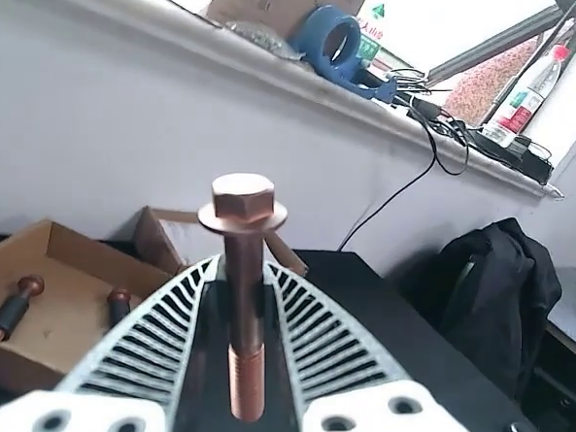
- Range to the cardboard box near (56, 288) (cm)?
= 45.6
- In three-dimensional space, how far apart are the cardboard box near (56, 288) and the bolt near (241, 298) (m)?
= 0.405
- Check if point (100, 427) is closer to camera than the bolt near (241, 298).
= yes
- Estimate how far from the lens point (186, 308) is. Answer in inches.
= 4.3
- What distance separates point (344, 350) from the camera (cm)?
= 9.2
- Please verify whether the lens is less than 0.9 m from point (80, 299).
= yes
